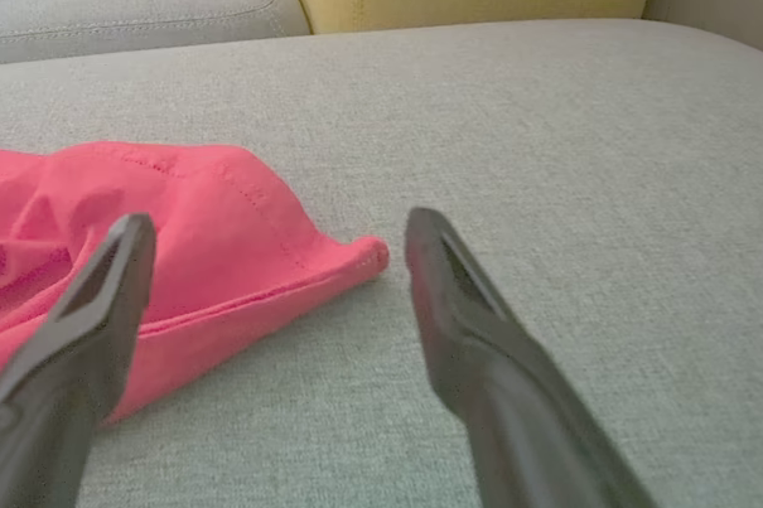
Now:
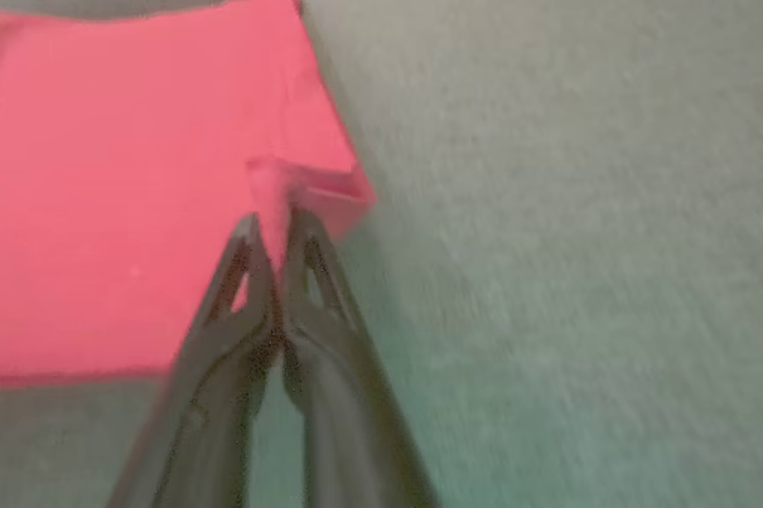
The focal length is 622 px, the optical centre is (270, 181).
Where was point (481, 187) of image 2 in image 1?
[376, 78]
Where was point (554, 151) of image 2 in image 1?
[415, 69]
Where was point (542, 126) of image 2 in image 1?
[410, 62]
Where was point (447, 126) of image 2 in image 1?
[359, 62]
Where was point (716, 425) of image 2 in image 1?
[486, 138]
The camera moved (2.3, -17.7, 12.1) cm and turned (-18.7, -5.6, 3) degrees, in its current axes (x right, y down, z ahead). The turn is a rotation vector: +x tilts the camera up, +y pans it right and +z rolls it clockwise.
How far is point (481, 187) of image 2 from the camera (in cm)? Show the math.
Same point in image 1: (376, 78)
Lens distortion: small
With the camera's turn undone = (376, 78) rotated by (18.7, 5.6, -3) degrees = (445, -165)
Shift in y = -165 − 187 = -352 px
Pixels from centre = -165 − 181 = -346 px
Depth = (focal length × move down − pixels from centre × move ahead) ÷ shift = (622 × (-17.7) − (-346) × 12.1) ÷ (-352) = (-11009.4 − (-4186.6)) ÷ (-352) = -6822.8 ÷ (-352) = 19.4 cm
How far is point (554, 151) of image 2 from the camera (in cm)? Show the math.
Same point in image 1: (415, 69)
Lens distortion: small
With the camera's turn undone = (415, 69) rotated by (18.7, 5.6, -3) degrees = (492, -181)
Shift in y = -181 − 151 = -332 px
Pixels from centre = -181 − 181 = -362 px
Depth = (focal length × move down − pixels from centre × move ahead) ÷ shift = (622 × (-17.7) − (-362) × 12.1) ÷ (-332) = (-11009.4 − (-4380.2)) ÷ (-332) = -6629.2 ÷ (-332) = 20.0 cm
